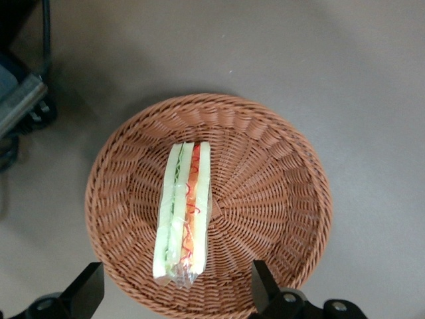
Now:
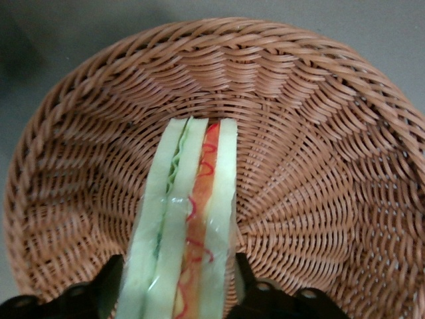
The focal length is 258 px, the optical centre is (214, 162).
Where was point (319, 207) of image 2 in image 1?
[264, 187]
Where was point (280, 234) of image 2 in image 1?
[243, 206]
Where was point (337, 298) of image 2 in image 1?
[284, 244]
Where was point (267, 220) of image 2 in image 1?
[234, 198]
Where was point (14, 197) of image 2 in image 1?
[91, 194]
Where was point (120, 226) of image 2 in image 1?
[147, 210]
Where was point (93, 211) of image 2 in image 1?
[129, 202]
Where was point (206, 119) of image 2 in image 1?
[193, 143]
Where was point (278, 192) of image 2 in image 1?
[238, 180]
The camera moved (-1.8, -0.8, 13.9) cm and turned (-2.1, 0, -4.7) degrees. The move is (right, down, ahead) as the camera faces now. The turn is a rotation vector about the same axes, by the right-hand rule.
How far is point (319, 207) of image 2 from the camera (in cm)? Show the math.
In image 1: (264, 187)
Lens distortion: small
With the camera's turn undone = (264, 187) rotated by (2.1, 0, 4.7) degrees = (262, 181)
Parallax in x = 262 - 319 = -57 px
Pixels from centre = 262 - 214 = 48 px
Depth = (focal length * move right - pixels from centre * move ahead) / parallax = (258 * (-1.8) - 48 * 13.9) / (-57) = (-464.4 - 667.2) / (-57) = -1131.6 / (-57) = 19.9 cm
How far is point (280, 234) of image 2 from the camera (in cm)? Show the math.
In image 1: (243, 206)
Lens distortion: small
With the camera's turn undone = (243, 206) rotated by (2.1, 0, 4.7) degrees = (240, 199)
Parallax in x = 240 - 280 = -40 px
Pixels from centre = 240 - 214 = 26 px
Depth = (focal length * move right - pixels from centre * move ahead) / parallax = (258 * (-1.8) - 26 * 13.9) / (-40) = (-464.4 - 361.4) / (-40) = -825.8 / (-40) = 20.6 cm
